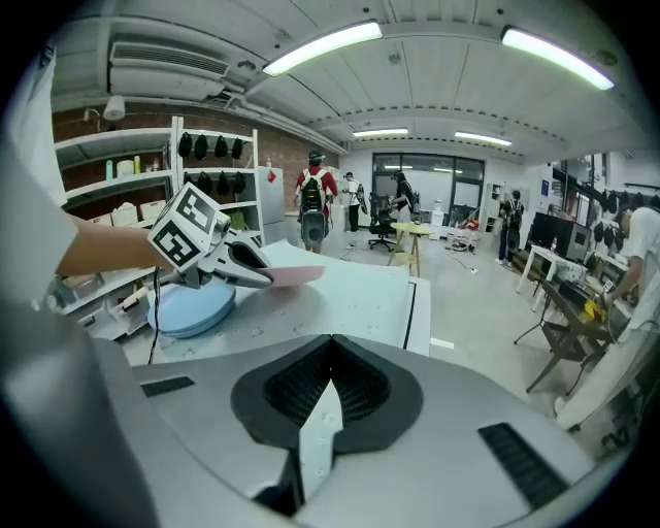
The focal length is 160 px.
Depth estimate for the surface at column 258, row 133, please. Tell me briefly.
2.30m or so.
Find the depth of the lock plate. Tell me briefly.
I can't find the lock plate in this picture.
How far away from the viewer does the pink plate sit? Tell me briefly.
The depth is 0.28m.
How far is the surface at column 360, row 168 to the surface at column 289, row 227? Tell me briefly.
Just about 3.57m.
